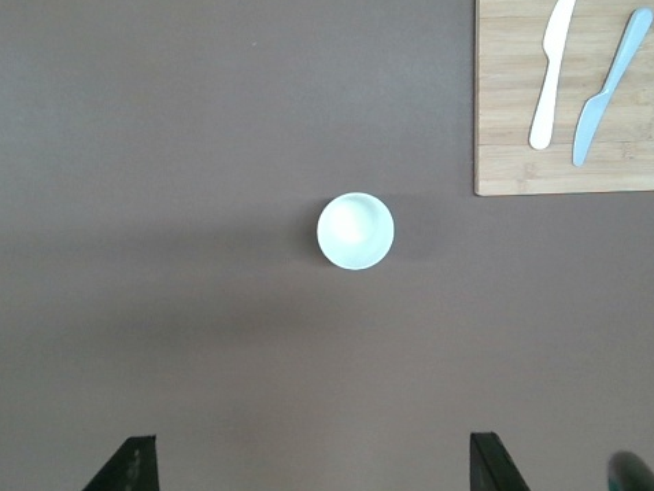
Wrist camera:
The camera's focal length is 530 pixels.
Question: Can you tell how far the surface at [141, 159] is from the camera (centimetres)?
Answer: 59.2cm

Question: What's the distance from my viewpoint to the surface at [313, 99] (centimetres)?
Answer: 57.7cm

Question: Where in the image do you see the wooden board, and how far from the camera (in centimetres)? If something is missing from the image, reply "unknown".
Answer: [620, 170], 57.3cm

